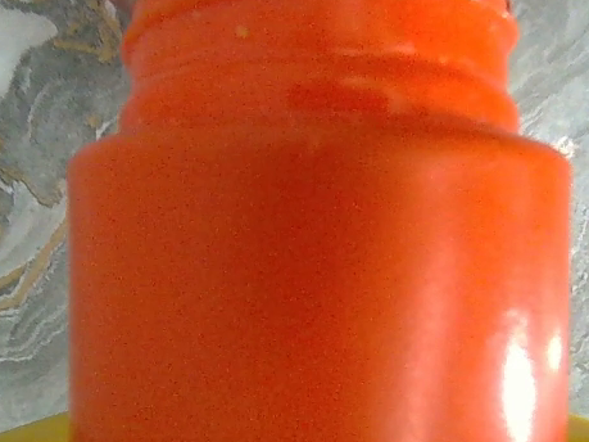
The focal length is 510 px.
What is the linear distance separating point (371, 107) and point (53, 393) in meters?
0.104

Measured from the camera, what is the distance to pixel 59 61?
0.107 metres

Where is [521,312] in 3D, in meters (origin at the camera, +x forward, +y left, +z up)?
(0.051, -0.023, -0.009)

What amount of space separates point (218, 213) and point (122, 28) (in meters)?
0.079

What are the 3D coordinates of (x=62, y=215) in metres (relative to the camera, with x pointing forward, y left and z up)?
(0.111, 0.051, 0.001)

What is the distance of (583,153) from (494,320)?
0.310ft

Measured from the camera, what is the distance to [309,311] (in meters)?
0.047

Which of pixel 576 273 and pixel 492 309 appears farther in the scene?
pixel 576 273

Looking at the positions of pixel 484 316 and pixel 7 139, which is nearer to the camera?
pixel 484 316

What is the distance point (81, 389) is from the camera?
57mm

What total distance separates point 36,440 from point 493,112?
7.4 cm

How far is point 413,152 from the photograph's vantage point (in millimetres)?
48

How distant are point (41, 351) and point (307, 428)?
0.295 ft

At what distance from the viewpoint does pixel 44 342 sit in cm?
11.4

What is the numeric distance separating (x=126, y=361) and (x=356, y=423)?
0.94 inches

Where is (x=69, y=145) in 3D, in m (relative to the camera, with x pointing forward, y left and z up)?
(0.110, 0.049, 0.016)

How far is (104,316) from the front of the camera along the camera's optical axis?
0.175 ft

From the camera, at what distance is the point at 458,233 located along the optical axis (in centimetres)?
4.8

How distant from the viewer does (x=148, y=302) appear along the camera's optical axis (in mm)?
50

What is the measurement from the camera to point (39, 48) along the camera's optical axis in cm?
10.7

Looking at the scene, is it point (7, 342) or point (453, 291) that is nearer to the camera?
point (453, 291)
